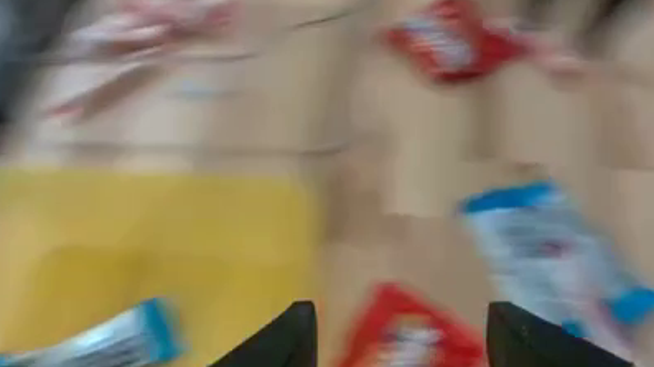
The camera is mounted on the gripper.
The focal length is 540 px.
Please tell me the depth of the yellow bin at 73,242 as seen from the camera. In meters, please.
Looks like 0.313 meters.
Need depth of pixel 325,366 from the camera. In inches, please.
Pixel 325,366 sits about 10.2 inches away.
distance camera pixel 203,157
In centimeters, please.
It's about 34.9 centimeters away.
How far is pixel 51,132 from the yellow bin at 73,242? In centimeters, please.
Around 10.0 centimeters.
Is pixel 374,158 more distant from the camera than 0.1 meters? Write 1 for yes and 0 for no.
1
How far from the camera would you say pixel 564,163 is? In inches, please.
12.5 inches or so.
